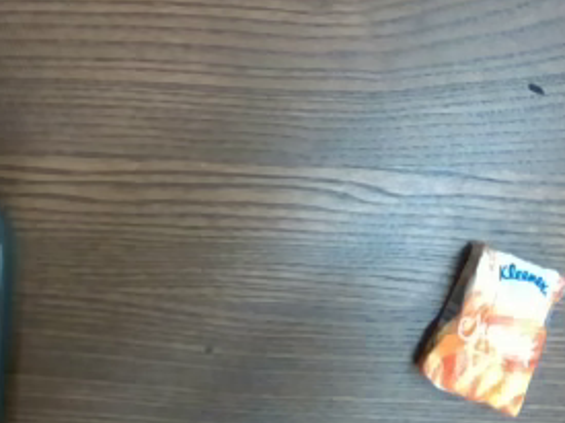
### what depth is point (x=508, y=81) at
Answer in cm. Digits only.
34.9

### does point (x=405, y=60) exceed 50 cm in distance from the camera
Nope

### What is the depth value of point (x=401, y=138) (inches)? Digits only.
13.8

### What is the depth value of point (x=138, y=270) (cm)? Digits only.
35.3

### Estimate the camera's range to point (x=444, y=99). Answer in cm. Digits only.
35.0

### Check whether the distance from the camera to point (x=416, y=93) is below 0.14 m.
Nope

